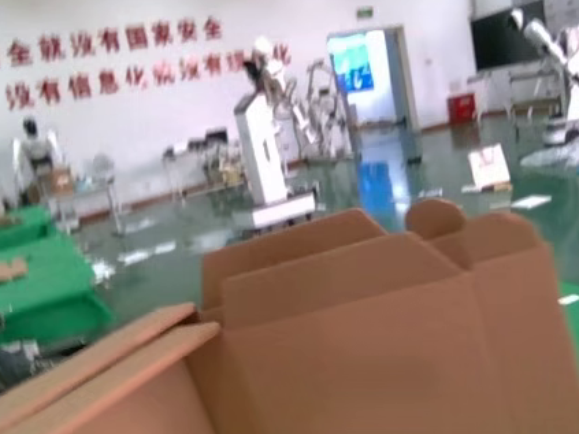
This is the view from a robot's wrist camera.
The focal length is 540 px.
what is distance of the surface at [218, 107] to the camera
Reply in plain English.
Somewhere near 22.7 feet.
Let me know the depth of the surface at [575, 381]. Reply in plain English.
It's about 1.1 feet away.
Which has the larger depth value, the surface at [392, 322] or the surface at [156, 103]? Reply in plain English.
Farther: the surface at [156, 103]
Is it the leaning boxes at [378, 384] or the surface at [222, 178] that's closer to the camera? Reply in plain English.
I'd say the leaning boxes at [378, 384].
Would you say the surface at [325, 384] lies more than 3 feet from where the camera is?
No
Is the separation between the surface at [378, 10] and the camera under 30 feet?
Yes
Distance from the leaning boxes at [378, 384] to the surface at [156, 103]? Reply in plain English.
approx 22.0 feet
